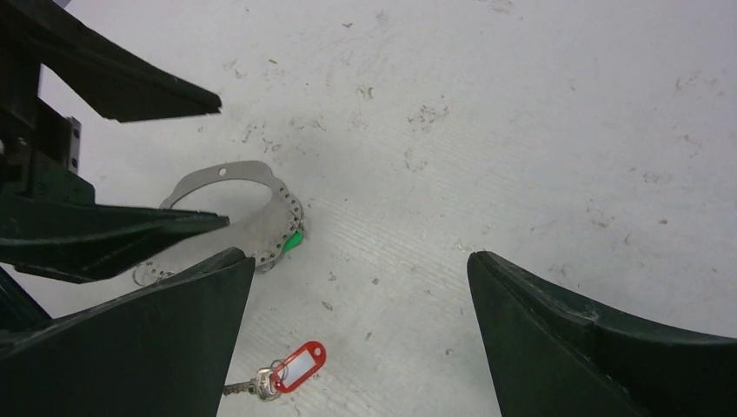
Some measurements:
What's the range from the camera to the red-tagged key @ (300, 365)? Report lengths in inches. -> 11.8 inches
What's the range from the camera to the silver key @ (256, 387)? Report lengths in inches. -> 11.9 inches
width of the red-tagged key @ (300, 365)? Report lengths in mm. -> 23 millimeters
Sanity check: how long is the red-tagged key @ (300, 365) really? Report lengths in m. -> 0.049 meters
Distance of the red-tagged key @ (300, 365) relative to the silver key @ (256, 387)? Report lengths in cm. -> 4.0 centimeters
